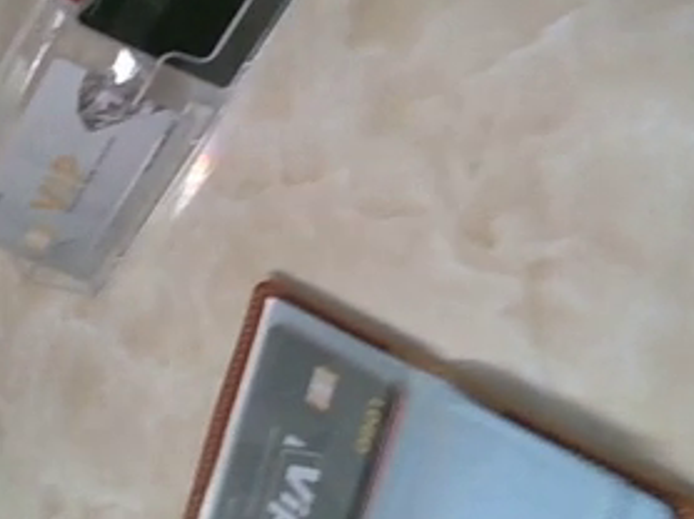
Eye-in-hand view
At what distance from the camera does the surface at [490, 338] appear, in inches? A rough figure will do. About 10 in
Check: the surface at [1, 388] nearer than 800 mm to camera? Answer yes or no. Yes
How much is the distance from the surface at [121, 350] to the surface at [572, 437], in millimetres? About 193 mm
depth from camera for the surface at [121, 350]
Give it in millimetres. About 376 mm
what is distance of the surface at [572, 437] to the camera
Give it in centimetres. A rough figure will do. About 24 cm
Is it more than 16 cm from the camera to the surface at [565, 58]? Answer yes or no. Yes
